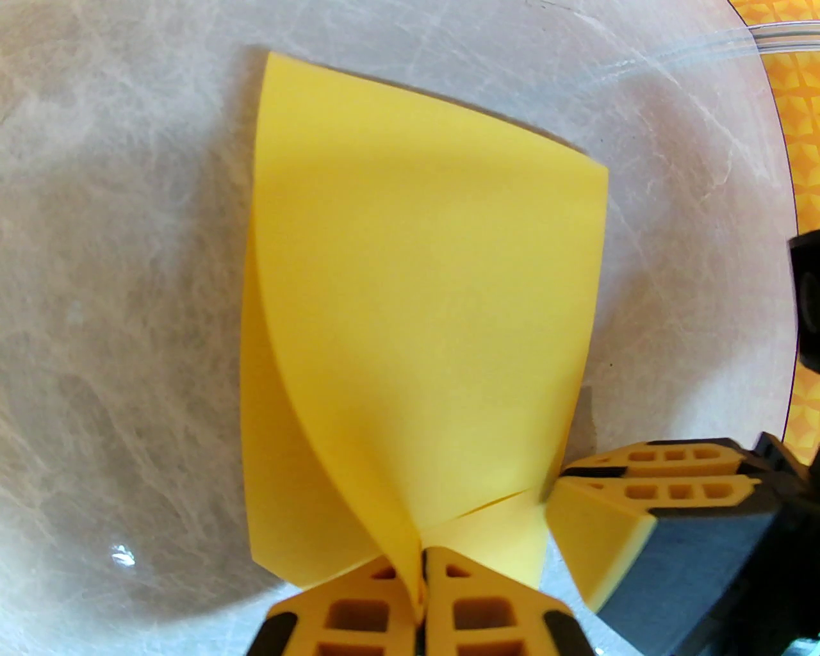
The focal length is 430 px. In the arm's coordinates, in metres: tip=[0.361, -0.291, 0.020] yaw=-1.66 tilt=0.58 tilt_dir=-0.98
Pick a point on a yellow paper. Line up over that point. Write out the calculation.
Yellow paper: at (428, 237)
Where the gripper would land: (374, 532)
Gap right in the picture ≈ 0.014 m
Gap up in the picture ≈ 0.070 m
Picture right, in the arm's axes = (cos(yaw), sin(yaw)) = (cos(-1.66), sin(-1.66)) = (-0.089, -0.996)
Picture up, in the arm's axes = (-sin(yaw), cos(yaw)) = (0.996, -0.089)
Move = gap right * picture right + gap up * picture up = 0.014 * (-0.089, -0.996) + 0.070 * (0.996, -0.089) = (0.068, -0.020) m
New position = tip + move = (0.361, -0.291) + (0.068, -0.020) = (0.429, -0.311) m
Length of the move = sqrt(0.068^2 + (-0.020)^2) = 0.071 m
Lined up already (within 0.02 m)? 0.071 >= 0.02, so no
